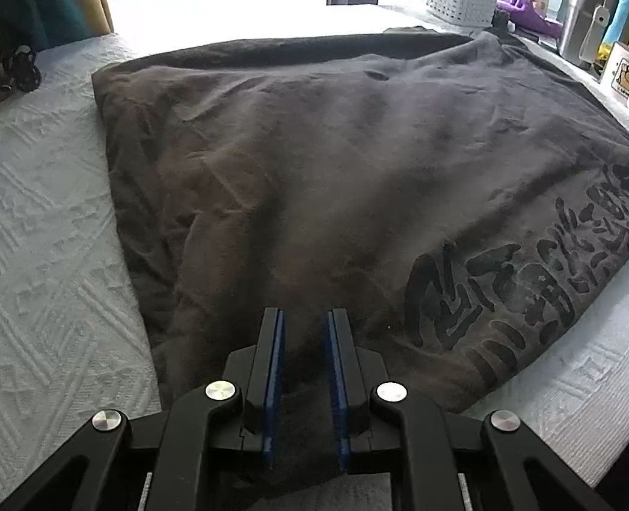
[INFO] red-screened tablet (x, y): Not found.
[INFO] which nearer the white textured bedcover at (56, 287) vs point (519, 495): Point (519, 495).
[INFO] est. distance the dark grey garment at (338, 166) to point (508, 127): 16.5 centimeters.
